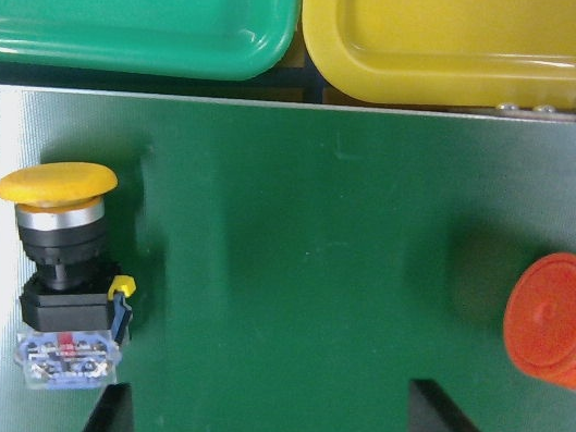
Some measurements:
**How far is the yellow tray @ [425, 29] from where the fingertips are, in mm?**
about 186mm

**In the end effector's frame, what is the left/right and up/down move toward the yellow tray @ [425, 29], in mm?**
right: 81mm, then up: 136mm

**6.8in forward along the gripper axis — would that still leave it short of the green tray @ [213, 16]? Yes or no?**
no

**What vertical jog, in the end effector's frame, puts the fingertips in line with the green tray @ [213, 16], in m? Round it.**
up: 0.14m

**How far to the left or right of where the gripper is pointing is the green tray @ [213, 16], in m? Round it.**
left: 0.02m

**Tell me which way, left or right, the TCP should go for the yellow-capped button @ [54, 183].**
left

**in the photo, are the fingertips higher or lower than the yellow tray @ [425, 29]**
lower

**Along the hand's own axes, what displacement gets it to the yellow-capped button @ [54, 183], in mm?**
left: 67mm, then up: 67mm, then forward: 6mm

